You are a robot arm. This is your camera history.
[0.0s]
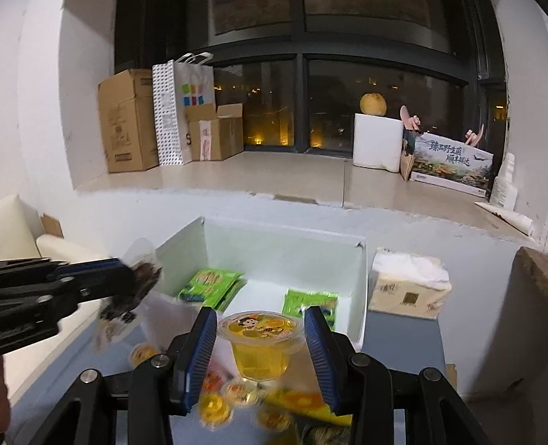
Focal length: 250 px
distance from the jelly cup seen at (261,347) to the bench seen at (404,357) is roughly 12in
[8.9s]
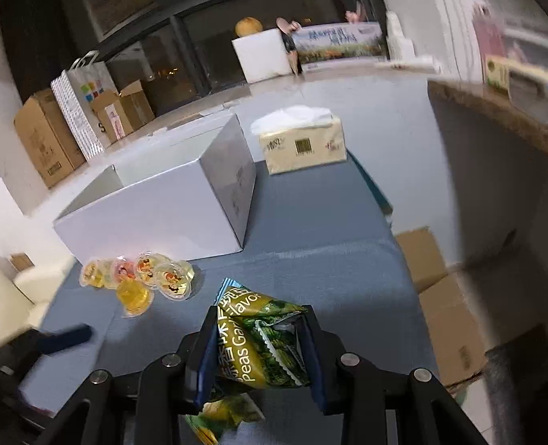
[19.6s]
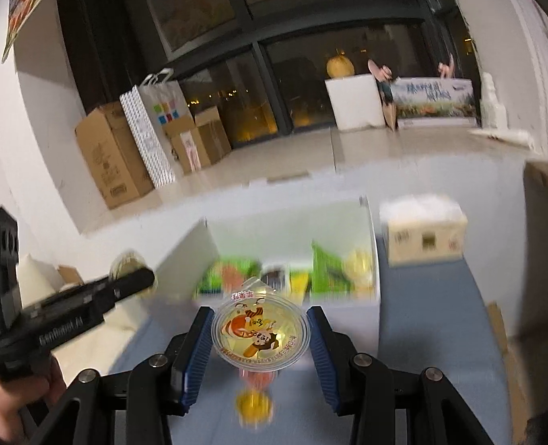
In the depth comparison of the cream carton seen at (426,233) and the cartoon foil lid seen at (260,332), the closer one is the cartoon foil lid.
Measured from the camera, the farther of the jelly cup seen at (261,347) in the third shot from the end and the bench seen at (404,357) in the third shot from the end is the bench.
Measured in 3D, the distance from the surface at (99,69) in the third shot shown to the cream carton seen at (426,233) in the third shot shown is 56in.
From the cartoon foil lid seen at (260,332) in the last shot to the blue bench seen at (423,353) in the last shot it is 9in.
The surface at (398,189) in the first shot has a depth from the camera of 23in.
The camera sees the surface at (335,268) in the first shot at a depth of 15in.
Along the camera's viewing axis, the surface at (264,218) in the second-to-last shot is 13in out.
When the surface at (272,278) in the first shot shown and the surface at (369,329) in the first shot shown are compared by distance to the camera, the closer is the surface at (369,329) in the first shot shown.
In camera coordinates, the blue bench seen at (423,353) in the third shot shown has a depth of 9in.
